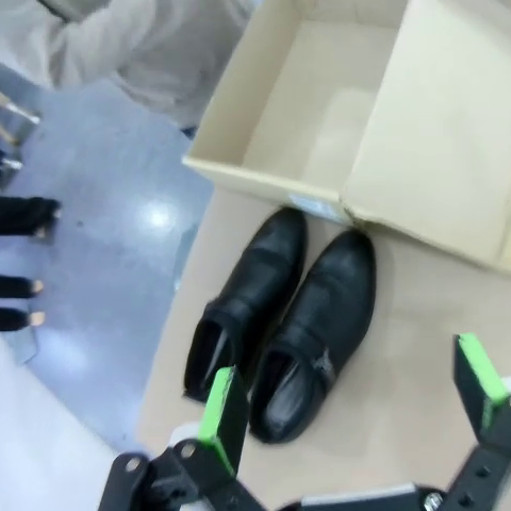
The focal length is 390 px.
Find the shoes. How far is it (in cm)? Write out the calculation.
Location: (294, 320)
Edges: (256, 437), (372, 243)
Size in pixels = √((372 − 256)² + (437 − 243)²) = 226 px
Actual size ≈ 25.9 cm
Distance = focal length × actual size ÷ size in pixels = 390 × 25.9 ÷ 226 = 44.7 cm
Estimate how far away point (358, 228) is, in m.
0.48
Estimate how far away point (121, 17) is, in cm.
43.9
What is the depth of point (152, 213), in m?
1.81
